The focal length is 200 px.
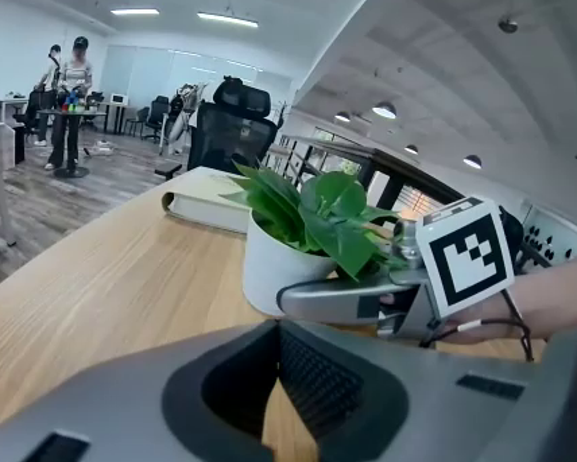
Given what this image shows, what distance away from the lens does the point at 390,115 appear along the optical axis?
3.523 metres

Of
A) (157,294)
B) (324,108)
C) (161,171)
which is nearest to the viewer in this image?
(157,294)

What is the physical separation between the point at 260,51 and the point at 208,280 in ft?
17.877

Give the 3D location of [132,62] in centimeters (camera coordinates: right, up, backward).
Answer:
(-358.0, 395.2, -304.7)

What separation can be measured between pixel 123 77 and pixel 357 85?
6.058m

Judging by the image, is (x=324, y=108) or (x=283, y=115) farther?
(x=324, y=108)

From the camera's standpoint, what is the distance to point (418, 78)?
3.395m

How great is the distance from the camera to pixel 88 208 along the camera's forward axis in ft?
4.133

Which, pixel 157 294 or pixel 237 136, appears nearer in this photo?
pixel 157 294

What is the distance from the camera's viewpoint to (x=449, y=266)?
0.124m

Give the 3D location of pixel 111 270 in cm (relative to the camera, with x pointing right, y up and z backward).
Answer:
(-19.3, -4.6, -17.5)

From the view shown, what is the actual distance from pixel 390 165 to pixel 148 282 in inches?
33.03

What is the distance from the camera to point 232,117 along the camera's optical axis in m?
1.111

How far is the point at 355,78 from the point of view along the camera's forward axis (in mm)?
4468

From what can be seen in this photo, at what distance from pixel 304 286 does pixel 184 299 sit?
0.125 metres

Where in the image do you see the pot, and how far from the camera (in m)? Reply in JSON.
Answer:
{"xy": [277, 271], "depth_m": 0.175}

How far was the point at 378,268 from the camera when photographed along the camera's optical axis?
0.558 ft

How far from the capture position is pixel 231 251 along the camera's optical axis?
0.955ft
